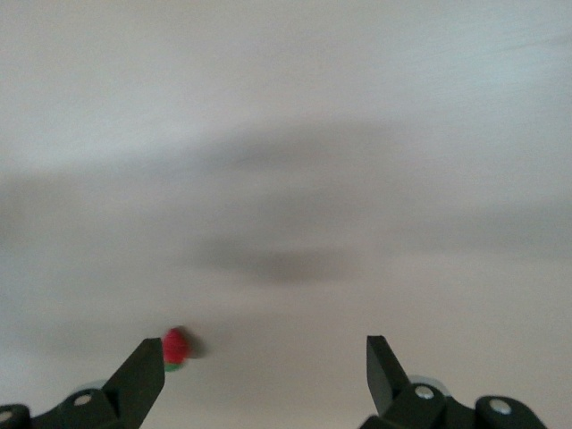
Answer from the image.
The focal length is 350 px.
> Give a pixel on a strawberry, and its distance along the optical axis in centimetres.
[175, 348], 34 centimeters
